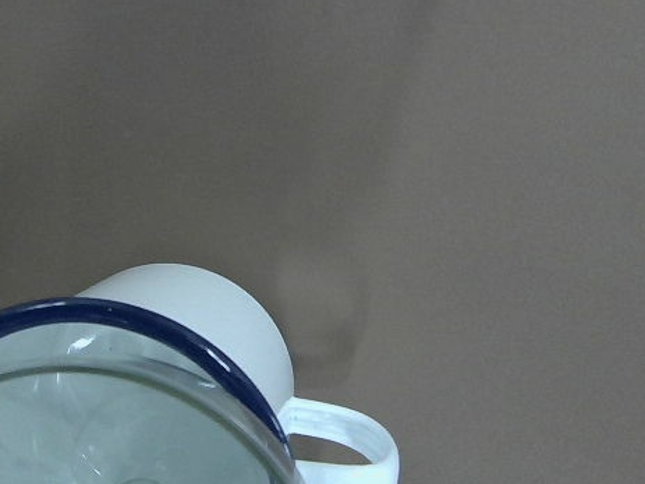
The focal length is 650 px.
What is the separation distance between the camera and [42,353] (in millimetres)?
167

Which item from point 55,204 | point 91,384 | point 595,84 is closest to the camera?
point 91,384

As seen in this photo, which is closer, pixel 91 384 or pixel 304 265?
pixel 91 384

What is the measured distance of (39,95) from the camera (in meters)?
0.262

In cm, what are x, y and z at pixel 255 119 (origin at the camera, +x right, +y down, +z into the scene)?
(-2.7, -4.9, 25.6)

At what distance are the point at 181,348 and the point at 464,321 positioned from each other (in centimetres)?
12.8

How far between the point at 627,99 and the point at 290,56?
0.126 m

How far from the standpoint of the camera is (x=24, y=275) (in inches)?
10.58

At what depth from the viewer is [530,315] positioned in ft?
0.831

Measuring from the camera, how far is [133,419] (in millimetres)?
161

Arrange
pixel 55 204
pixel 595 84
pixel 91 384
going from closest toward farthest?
pixel 91 384 < pixel 595 84 < pixel 55 204

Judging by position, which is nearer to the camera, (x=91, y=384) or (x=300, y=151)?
(x=91, y=384)

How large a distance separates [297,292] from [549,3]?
0.473 feet

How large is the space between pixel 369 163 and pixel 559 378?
10.9cm

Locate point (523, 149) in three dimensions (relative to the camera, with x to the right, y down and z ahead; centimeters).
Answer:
(7.5, -3.5, 24.9)

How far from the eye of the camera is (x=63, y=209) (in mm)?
265

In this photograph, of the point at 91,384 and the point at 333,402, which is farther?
the point at 333,402

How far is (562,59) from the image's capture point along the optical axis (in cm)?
24.5

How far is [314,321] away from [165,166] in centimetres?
8.7

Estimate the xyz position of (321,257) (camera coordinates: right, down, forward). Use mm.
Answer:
(-1, 6, 258)

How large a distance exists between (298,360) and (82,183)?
11.6cm

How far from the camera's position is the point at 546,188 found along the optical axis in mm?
249

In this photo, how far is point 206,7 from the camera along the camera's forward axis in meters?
0.254
